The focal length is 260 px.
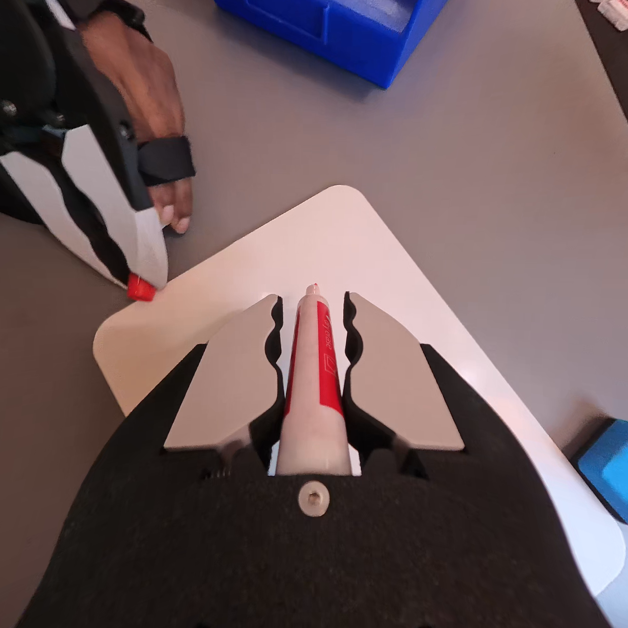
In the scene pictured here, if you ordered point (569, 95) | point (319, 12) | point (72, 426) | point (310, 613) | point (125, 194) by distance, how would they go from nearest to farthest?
point (310, 613), point (125, 194), point (72, 426), point (319, 12), point (569, 95)

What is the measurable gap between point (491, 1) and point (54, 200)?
0.422 meters

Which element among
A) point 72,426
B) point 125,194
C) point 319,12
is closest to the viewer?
point 125,194

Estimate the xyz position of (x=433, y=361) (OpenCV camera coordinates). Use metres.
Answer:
(0.039, 0.016, 0.086)

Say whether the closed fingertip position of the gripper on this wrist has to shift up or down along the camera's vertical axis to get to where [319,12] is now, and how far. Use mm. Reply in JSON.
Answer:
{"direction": "up", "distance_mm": 219}

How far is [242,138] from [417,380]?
24.3cm

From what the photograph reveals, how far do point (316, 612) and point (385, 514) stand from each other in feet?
0.056

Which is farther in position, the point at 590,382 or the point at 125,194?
the point at 590,382

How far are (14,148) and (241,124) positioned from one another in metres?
0.151

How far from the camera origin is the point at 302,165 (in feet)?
0.727

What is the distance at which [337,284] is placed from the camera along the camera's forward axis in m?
0.201

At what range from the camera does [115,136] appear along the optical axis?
12.5cm

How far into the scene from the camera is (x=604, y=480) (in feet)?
0.529

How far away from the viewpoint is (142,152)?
0.471 feet

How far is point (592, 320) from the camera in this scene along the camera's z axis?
7.87 inches

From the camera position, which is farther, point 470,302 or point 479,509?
point 470,302

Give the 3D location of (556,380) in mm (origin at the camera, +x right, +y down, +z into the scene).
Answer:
(175, 48, 190)

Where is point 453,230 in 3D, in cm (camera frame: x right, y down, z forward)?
(11.2, -6.7, 21.3)

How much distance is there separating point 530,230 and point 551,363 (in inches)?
4.19

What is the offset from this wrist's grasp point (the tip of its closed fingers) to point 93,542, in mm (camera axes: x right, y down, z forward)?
(-39, 49, -97)

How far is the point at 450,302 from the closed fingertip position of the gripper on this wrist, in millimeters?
119

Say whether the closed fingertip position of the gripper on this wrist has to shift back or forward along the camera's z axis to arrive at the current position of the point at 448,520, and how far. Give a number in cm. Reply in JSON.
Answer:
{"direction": "back", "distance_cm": 9.8}

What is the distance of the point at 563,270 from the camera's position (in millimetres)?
207

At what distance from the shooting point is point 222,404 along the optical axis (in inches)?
2.83

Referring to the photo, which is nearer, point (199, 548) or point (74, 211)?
point (199, 548)

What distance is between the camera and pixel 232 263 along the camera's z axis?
203mm

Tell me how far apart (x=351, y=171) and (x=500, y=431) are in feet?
0.708
